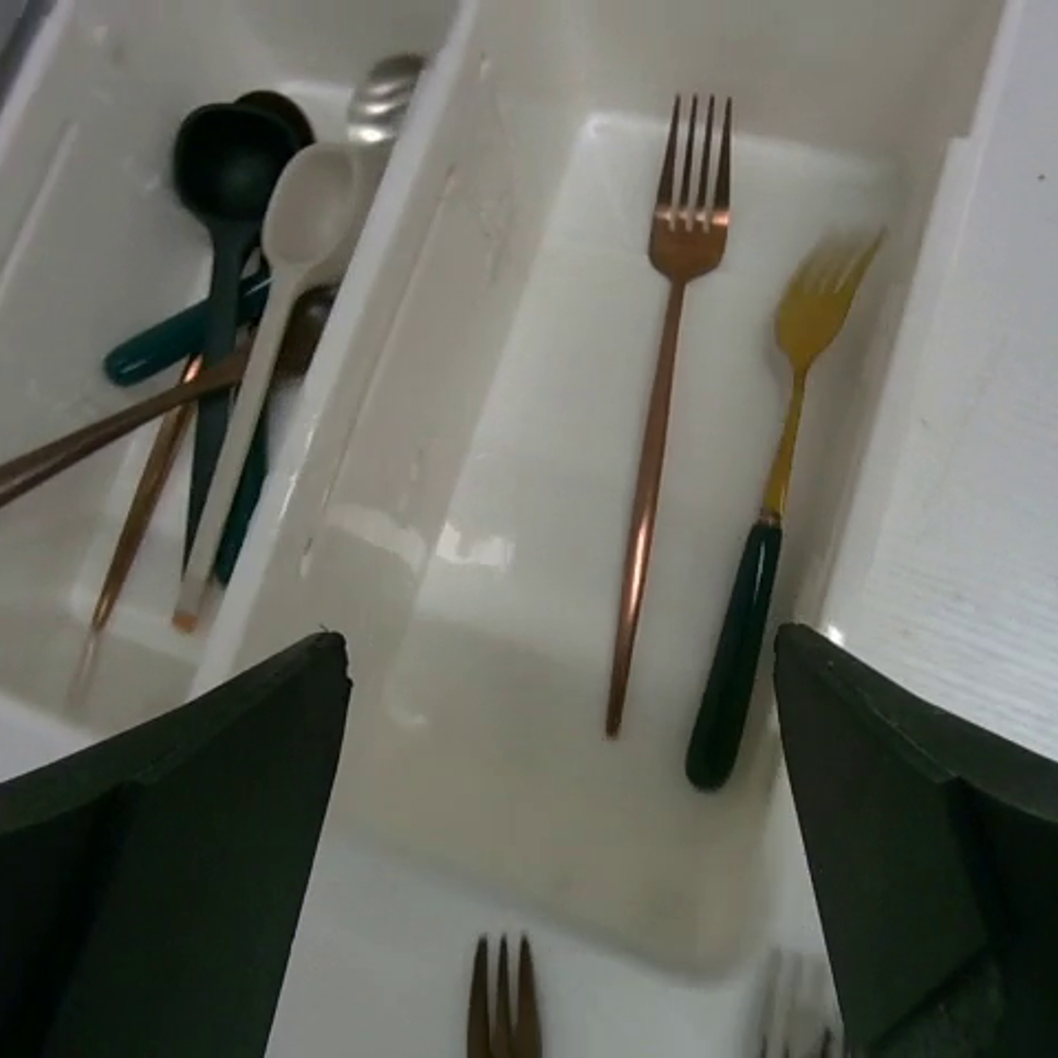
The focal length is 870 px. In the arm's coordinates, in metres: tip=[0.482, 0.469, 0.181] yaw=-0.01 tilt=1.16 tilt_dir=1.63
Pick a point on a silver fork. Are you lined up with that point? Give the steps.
Silver fork: pixel (799, 1001)
Going straight down, the gripper lands at: (655, 711)
Offset right in the image ≈ 0.040 m
Offset up in the image ≈ -0.086 m
Image right, in the arm's axes = (cos(yaw), sin(yaw)) = (cos(-0.01), sin(-0.01)) = (1.000, -0.010)
Image up, in the arm's axes = (-sin(yaw), cos(yaw)) = (0.010, 1.000)
Move = offset right * image right + offset up * image up = 0.040 * (1.000, -0.010) + (-0.086) * (0.010, 1.000) = (0.039, -0.086) m
Target = tip + move = (0.482, 0.469) + (0.039, -0.086) = (0.521, 0.383) m
Distance to move = sqrt(0.039^2 + (-0.086)^2) = 0.094 m
Lined up (within 0.02 m)? 0.094 >= 0.02, so no
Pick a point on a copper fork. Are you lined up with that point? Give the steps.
Copper fork: pixel (691, 210)
Going straight down, the gripper lands at: (655, 711)
Offset right in the image ≈ 0.021 m
Offset up in the image ≈ 0.169 m
Image right, in the arm's axes = (cos(yaw), sin(yaw)) = (cos(-0.01), sin(-0.01)) = (1.000, -0.010)
Image up, in the arm's axes = (-sin(yaw), cos(yaw)) = (0.010, 1.000)
Move = offset right * image right + offset up * image up = 0.021 * (1.000, -0.010) + 0.169 * (0.010, 1.000) = (0.023, 0.169) m
Target = tip + move = (0.482, 0.469) + (0.023, 0.169) = (0.505, 0.638) m
Distance to move = sqrt(0.023^2 + 0.169^2) = 0.171 m
Lined up (within 0.02 m)? 0.171 >= 0.02, so no
